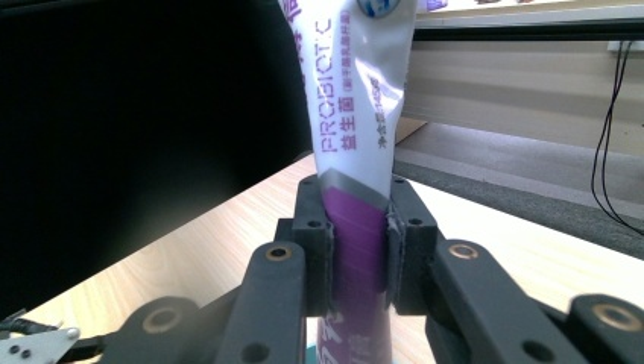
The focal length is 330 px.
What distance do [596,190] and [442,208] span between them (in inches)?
52.39

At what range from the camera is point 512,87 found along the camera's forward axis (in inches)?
52.38

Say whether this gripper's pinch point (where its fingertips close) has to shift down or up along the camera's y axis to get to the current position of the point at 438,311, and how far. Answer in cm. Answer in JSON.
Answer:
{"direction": "down", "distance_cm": 2.0}

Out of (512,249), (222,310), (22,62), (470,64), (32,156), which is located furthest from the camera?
(470,64)

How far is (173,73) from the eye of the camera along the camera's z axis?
2.115ft

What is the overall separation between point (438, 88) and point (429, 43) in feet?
0.705

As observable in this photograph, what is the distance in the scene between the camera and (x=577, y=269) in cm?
32.4

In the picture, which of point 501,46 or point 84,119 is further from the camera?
point 501,46

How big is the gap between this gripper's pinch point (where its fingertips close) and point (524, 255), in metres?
0.324

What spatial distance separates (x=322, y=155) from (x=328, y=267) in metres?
0.028

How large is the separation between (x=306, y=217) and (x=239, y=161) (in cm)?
71.3

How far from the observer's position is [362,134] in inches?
3.03

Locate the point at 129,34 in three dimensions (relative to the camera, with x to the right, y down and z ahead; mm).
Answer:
(-344, -268, 589)

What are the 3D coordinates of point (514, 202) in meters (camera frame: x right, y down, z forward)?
(0.841, 0.085, 1.425)

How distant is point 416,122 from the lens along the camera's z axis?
214.0cm

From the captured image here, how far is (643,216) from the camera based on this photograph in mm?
1241

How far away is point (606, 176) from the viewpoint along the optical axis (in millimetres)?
1292

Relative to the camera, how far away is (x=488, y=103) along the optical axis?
4.713 feet

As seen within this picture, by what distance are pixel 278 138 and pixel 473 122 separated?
1.099 metres

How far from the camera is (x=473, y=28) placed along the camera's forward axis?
3.433 ft

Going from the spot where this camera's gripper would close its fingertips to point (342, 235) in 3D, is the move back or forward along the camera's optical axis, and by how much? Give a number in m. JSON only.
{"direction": "back", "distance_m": 0.028}

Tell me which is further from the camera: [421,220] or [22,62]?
[22,62]

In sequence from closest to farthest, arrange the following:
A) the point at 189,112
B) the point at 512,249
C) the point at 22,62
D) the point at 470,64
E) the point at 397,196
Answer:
the point at 397,196
the point at 512,249
the point at 22,62
the point at 189,112
the point at 470,64

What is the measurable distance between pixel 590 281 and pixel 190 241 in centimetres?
47.8

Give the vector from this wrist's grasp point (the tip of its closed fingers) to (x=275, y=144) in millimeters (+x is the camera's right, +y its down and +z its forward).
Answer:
(-120, -102, 700)

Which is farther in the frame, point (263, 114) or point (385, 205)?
point (263, 114)

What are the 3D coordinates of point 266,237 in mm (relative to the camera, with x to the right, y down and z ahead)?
(-75, 76, 458)
